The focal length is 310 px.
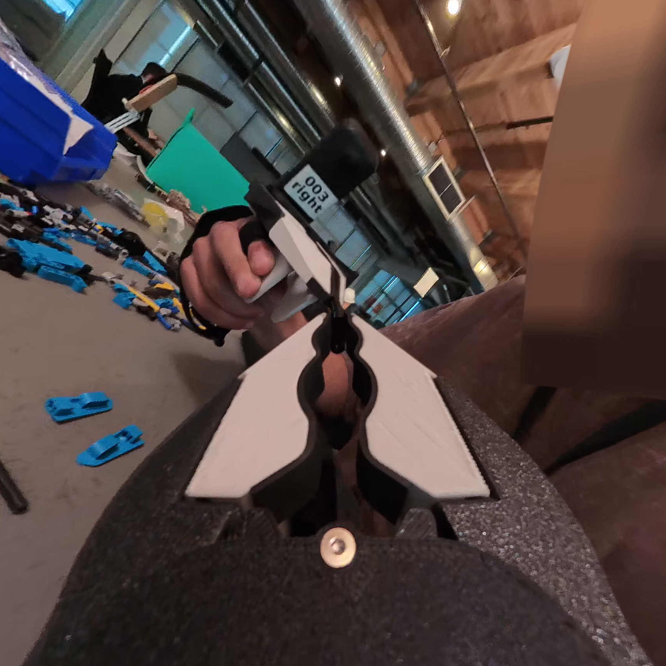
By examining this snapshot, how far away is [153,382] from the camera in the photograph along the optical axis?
0.263 metres

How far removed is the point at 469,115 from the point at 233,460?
14.897 ft

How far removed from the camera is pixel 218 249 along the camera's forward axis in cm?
21.8

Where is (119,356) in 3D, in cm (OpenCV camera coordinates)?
(-17.5, 2.0, 26.1)

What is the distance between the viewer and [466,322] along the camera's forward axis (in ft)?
1.317

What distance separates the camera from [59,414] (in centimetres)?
17.8

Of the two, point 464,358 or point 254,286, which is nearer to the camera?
point 254,286

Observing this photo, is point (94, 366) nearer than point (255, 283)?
No

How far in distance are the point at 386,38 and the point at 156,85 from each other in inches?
135.89

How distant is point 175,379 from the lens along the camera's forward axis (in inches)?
11.46

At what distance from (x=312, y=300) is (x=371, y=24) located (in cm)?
460.9

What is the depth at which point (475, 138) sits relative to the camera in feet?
10.278

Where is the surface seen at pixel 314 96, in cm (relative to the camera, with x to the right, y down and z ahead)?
(-25.5, -330.8, 454.9)

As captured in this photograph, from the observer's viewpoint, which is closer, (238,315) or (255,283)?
(255,283)

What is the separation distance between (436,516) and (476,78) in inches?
155.64

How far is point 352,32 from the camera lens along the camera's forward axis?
118.38 inches

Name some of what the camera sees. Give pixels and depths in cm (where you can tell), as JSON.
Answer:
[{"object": "small black pin", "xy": [336, 335]}, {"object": "teal tub", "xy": [196, 167], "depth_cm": 127.1}, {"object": "black rod", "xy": [2, 482], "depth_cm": 13.4}]

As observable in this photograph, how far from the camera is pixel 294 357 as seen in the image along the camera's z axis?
10.4 cm
